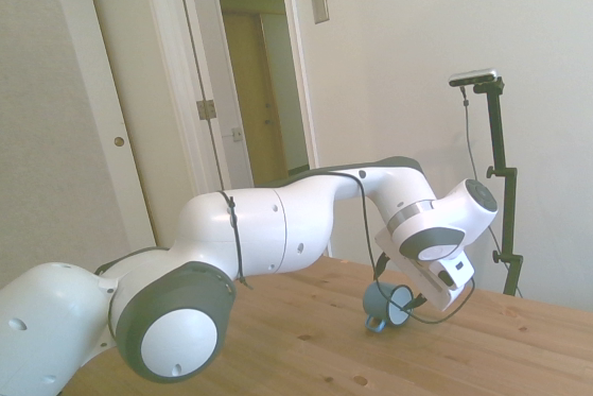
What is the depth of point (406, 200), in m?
0.644
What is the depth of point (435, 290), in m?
0.782
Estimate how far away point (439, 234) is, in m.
0.620
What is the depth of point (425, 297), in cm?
81.7
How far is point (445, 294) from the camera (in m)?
0.767
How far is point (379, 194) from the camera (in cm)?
67.7
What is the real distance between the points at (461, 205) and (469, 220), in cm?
2.7
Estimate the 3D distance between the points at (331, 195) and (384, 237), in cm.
30.9
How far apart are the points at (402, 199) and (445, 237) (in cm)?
8.6
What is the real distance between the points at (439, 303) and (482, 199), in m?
0.244
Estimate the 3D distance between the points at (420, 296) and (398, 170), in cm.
29.2
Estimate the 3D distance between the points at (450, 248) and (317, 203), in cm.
24.8
